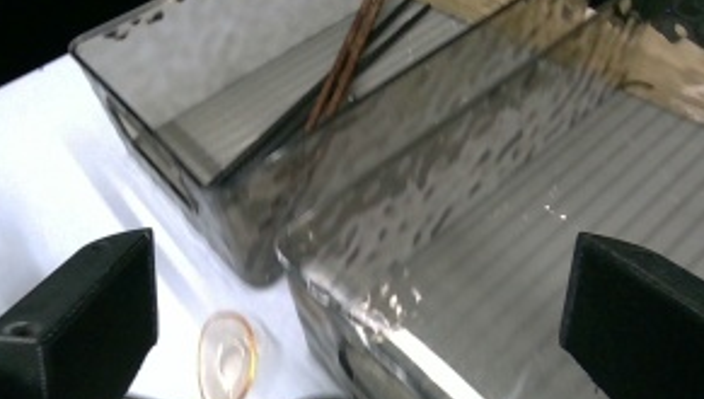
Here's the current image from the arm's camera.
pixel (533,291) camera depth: 24.3 cm.
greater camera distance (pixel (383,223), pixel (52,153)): Pixel (52,153).
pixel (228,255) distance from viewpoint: 24.4 cm.
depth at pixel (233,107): 34.7 cm.
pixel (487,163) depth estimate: 26.2 cm.
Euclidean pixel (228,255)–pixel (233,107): 13.7 cm.
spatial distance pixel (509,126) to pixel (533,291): 7.7 cm.
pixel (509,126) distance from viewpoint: 25.5 cm.
